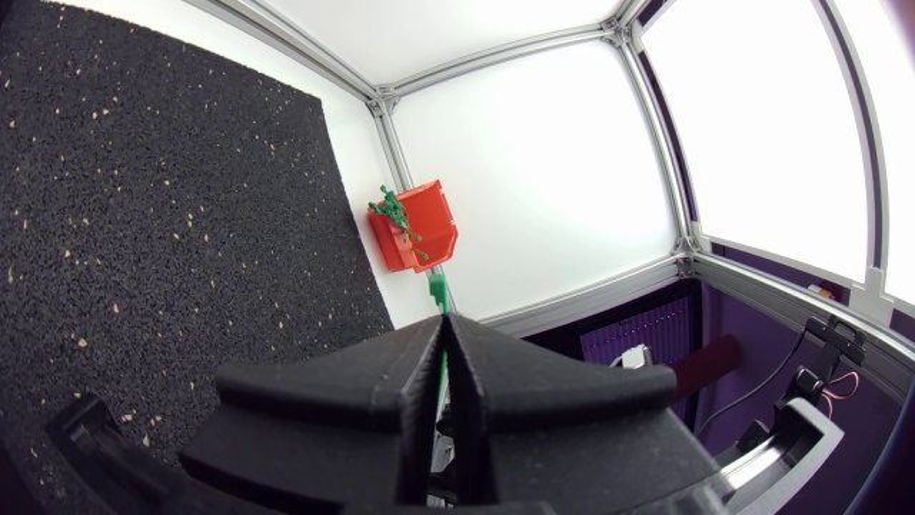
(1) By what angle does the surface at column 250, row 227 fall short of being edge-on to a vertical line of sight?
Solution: Roughly 90°
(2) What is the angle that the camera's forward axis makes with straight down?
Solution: Roughly 82°
